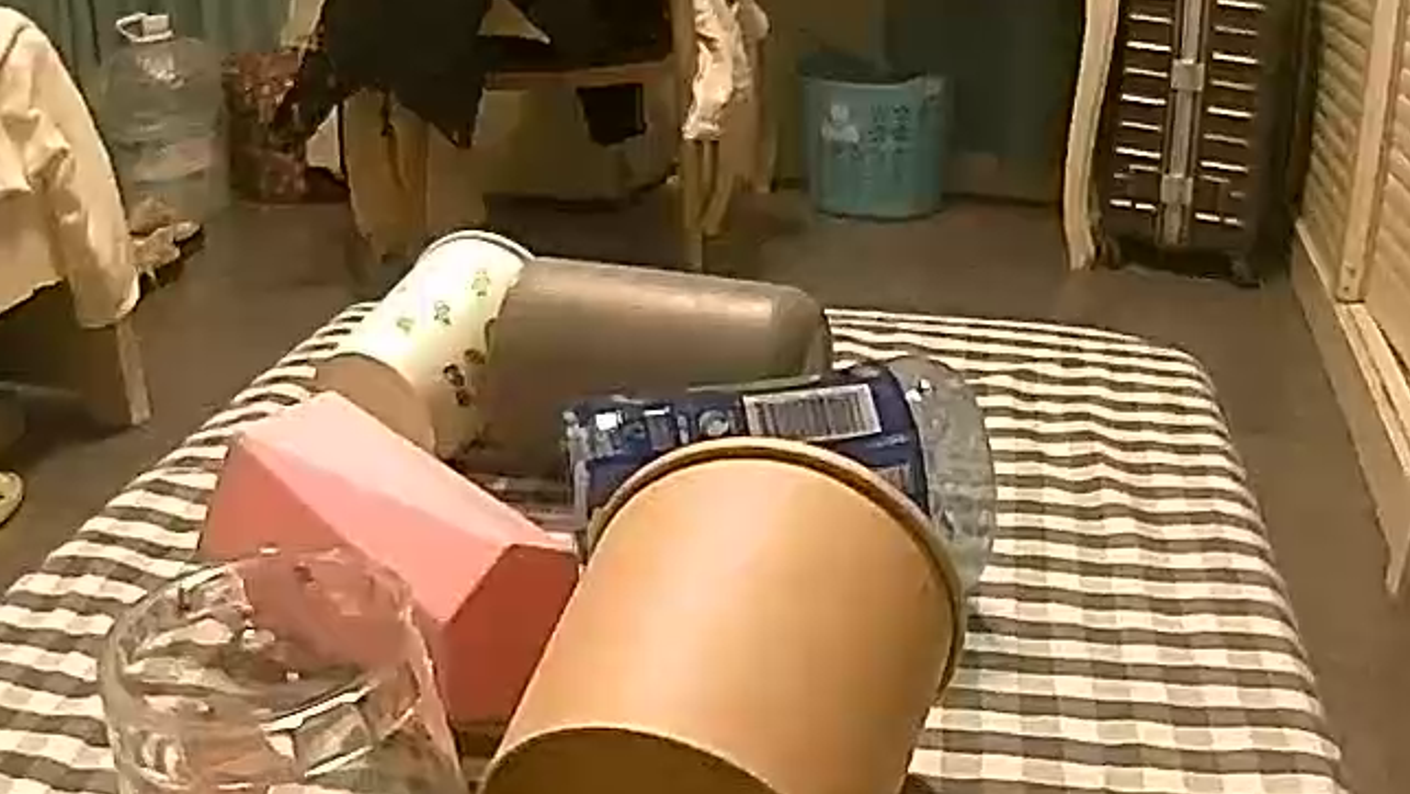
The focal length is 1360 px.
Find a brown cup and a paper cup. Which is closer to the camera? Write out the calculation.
Brown cup: at (702, 757), depth ~ 22.5 cm
Paper cup: at (411, 363), depth ~ 42.7 cm
Depths: 22.5 < 42.7
Closer to the camera: brown cup
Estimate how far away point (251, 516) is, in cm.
33.9
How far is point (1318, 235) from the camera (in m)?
2.205
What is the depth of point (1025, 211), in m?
2.727
